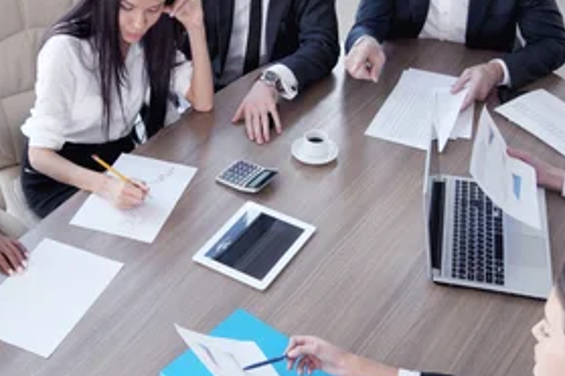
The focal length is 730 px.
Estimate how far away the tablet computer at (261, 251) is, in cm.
152.7
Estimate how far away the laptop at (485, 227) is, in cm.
153.4
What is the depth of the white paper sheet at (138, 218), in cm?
163.6
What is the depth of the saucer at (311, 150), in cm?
179.3
